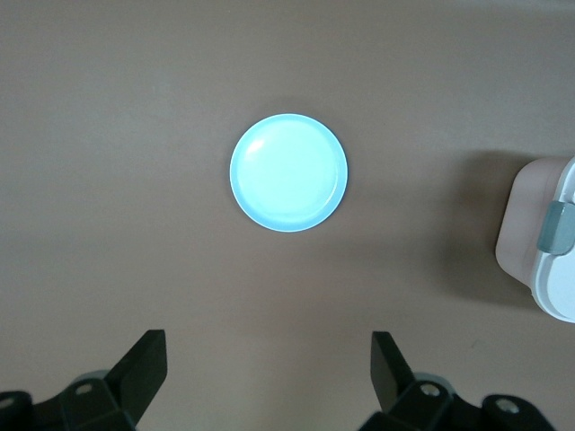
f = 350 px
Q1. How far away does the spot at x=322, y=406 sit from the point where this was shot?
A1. 64.6 centimeters from the camera.

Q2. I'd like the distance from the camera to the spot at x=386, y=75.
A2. Looks like 54.3 centimeters.

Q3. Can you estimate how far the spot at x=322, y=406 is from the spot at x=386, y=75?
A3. Close to 59.0 centimeters.

